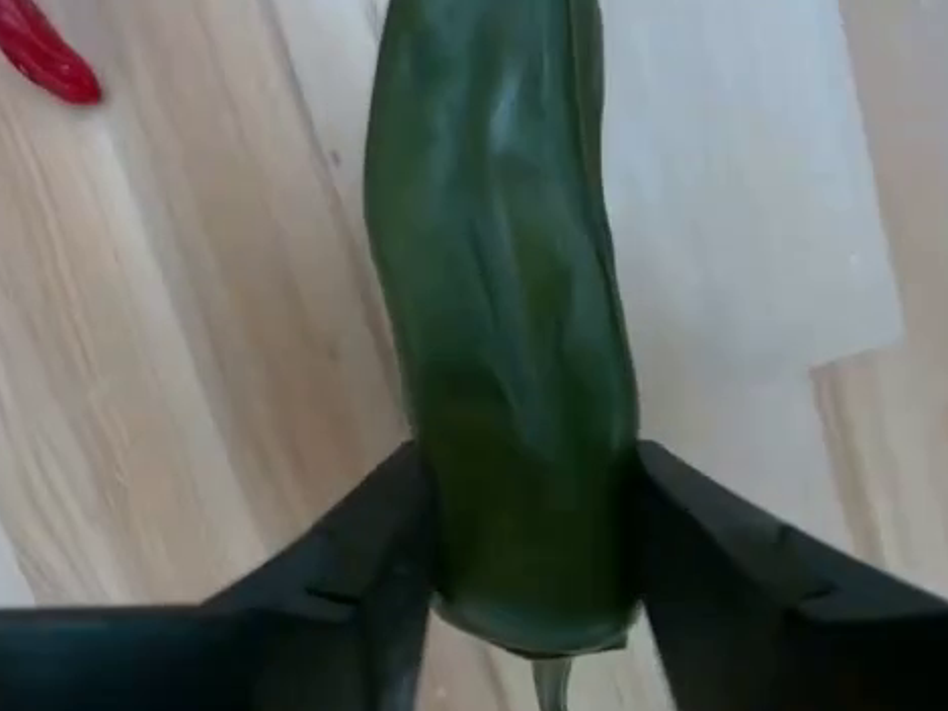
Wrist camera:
**For someone behind the camera facing the same way, is the red chili near (45,59) on their right-hand side?**
No.

**Assuming x increases rightward, does the red chili near (45,59) have a larger x-coordinate than the image's centre pixel?**
No.

